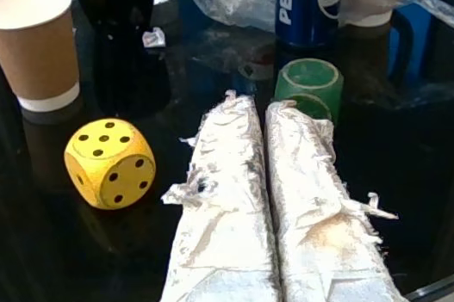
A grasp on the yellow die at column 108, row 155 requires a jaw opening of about 6 cm.
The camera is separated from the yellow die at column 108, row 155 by 38 cm.
